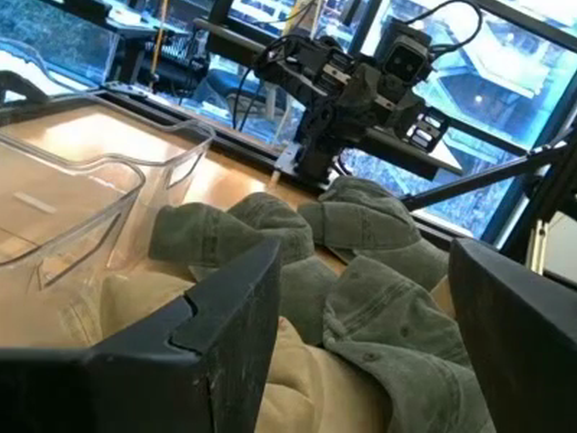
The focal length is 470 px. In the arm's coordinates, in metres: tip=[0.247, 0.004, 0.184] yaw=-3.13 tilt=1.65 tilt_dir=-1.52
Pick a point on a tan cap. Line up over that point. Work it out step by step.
Tan cap: at (282, 375)
Going straight down, the gripper lands: below the image
Gap right in the image ≈ 0.025 m
Gap up in the image ≈ 0.122 m
Image right, in the arm's axes = (cos(yaw), sin(yaw)) = (cos(-3.13), sin(-3.13)) = (-1.000, -0.012)
Image up, in the arm's axes = (-sin(yaw), cos(yaw)) = (0.012, -1.000)
Move = gap right · image right + gap up · image up = 0.025 · (-1.000, -0.012) + 0.122 · (0.012, -1.000) = (-0.024, -0.122) m
Target = tip + move = (0.247, 0.004) + (-0.024, -0.122) = (0.223, -0.118) m
Length of the move = √((-0.024)² + (-0.122)²) = 0.124 m
Lined up before the move (within 0.02 m)? 0.124 ≥ 0.02, so no
